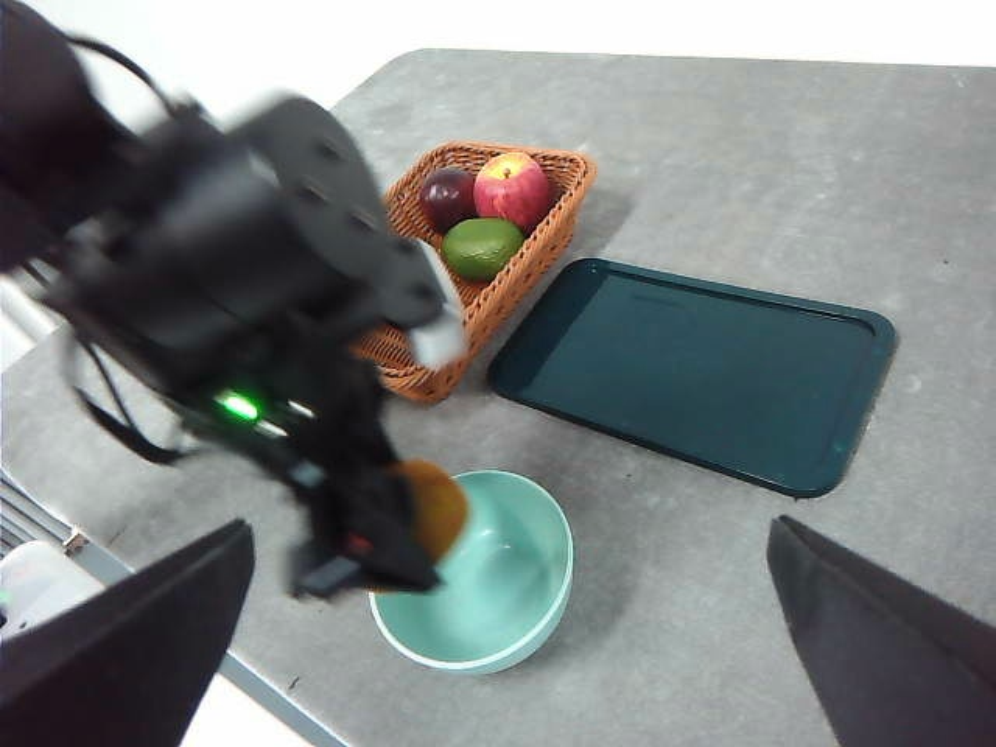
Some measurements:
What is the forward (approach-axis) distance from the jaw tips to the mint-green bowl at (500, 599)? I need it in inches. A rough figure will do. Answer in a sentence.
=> The along-axis distance from the fingertips to the mint-green bowl at (500, 599) works out to 10 in.
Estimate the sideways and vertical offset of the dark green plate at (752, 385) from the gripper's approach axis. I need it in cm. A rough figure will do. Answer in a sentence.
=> The in-plane displacement from the gripper axis to the dark green plate at (752, 385) amounts to 17 cm to the right and 12 cm down.
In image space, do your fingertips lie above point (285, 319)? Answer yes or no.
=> No.
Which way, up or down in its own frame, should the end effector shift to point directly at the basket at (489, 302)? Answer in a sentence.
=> To aim directly at the basket at (489, 302), the end effector must shift, in its own frame, down.
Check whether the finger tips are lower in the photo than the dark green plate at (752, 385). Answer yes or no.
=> Yes.
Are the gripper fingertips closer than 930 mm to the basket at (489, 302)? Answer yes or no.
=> yes
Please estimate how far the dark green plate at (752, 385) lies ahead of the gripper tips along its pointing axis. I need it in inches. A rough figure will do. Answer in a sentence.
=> The along-axis distance from the fingertips to the dark green plate at (752, 385) works out to 14 in.
